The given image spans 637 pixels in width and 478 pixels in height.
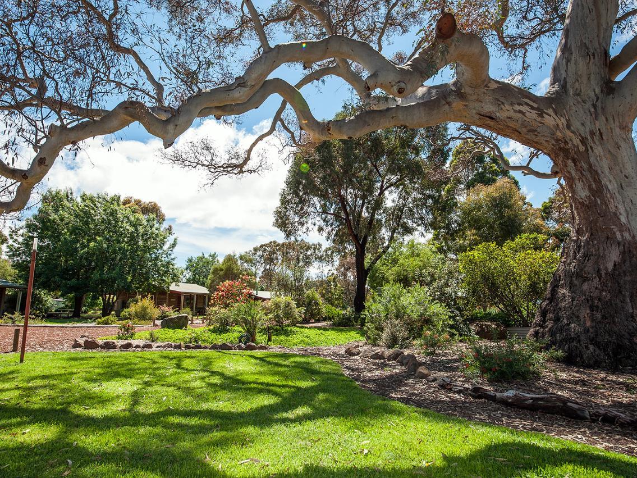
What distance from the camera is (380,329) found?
426 inches

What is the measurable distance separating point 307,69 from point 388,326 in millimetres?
6960

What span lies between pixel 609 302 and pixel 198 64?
8.19 metres

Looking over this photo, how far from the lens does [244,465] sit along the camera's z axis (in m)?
2.70

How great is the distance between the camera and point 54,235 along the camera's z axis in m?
25.0

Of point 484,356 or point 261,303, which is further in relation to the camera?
point 261,303

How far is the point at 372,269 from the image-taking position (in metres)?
27.7

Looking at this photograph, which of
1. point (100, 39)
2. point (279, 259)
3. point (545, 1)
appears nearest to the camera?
point (100, 39)

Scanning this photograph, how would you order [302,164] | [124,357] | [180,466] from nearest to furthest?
1. [180,466]
2. [124,357]
3. [302,164]

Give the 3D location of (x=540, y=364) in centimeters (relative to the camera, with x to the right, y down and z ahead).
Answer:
(349, 197, 575)

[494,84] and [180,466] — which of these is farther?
[494,84]

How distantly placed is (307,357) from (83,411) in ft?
16.3

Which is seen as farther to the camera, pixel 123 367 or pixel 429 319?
pixel 429 319

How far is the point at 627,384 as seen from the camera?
16.8 ft

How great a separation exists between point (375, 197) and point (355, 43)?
13650 millimetres

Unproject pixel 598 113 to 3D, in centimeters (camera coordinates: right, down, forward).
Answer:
(466, -209, 612)

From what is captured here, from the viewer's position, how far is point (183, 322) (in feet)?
54.4

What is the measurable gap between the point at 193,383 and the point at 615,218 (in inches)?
292

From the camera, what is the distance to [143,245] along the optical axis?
89.4 ft

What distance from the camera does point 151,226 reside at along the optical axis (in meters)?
28.5

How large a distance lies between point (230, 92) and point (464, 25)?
4.94m

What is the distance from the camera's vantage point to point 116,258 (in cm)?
2528

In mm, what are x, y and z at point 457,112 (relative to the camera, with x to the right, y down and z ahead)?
(2355, -2163, 6173)
